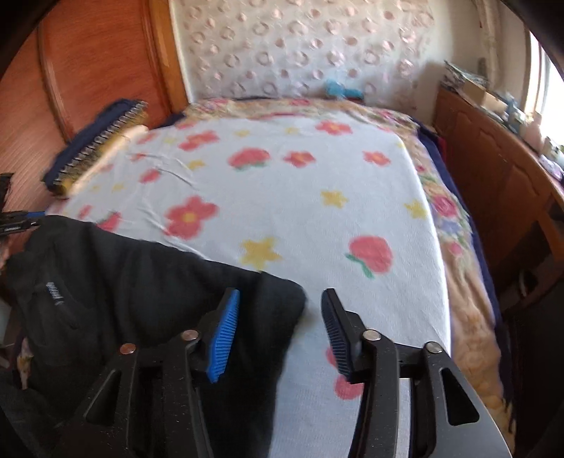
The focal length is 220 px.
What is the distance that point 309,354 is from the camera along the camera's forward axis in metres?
0.12

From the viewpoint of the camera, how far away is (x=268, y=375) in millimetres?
104

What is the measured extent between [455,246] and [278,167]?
517 millimetres

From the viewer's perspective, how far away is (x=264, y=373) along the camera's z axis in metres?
0.10

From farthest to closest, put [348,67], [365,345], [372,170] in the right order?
[348,67] → [372,170] → [365,345]

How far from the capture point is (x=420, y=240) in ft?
0.52

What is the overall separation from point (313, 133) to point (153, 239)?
9.14 inches

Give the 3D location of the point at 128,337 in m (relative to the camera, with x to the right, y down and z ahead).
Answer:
(-0.102, 0.064, 0.110)

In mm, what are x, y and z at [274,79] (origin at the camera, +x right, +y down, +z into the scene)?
(-62, -1488, 1637)

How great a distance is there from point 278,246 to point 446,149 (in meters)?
1.88

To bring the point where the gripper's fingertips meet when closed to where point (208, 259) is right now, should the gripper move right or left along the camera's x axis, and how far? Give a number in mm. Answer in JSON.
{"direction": "left", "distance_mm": 55}

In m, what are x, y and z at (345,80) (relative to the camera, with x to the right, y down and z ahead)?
(0.562, -1.404, 1.495)

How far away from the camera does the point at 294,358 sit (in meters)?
0.12

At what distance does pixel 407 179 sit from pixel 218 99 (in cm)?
149.1

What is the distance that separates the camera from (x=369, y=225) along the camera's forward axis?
17.3cm

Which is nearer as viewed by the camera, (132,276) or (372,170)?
(132,276)

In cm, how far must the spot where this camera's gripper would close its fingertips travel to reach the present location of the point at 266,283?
1.6

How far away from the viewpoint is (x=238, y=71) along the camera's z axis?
1.62m

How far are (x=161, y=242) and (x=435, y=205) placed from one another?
0.71m

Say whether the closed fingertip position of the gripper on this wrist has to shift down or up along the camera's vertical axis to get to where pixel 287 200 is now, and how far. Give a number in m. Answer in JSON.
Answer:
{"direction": "up", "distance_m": 0.073}

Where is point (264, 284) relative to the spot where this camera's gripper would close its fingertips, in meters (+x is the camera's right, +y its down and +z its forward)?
(-0.011, -0.009, 0.007)

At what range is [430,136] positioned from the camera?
86.3 cm

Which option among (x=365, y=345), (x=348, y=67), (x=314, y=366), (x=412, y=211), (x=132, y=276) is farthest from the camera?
(x=348, y=67)

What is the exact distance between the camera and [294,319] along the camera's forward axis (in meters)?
0.12

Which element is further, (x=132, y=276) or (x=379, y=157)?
(x=379, y=157)

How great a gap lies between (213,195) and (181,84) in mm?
2413
